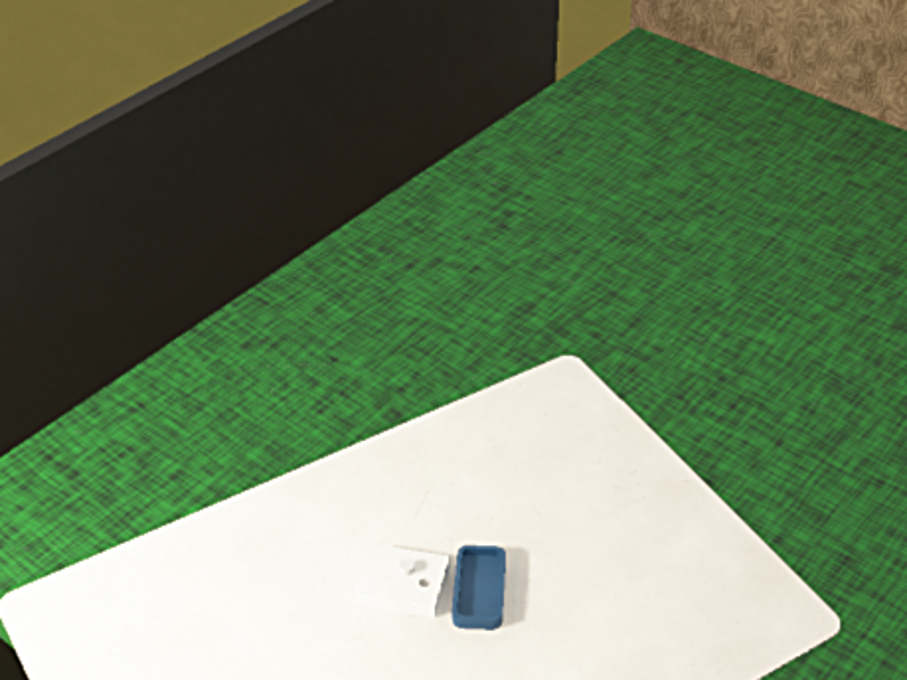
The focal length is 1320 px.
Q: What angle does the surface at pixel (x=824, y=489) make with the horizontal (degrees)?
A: 0
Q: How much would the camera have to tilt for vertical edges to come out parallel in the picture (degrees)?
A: 41
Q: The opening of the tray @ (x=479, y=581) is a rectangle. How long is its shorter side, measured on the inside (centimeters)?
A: 3
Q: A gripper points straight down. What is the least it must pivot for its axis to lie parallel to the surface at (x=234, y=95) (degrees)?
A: 0
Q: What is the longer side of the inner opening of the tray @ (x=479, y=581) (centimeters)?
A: 7
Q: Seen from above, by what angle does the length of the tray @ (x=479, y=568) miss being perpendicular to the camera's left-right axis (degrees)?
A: 5
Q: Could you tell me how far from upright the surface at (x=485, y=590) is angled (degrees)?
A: 90
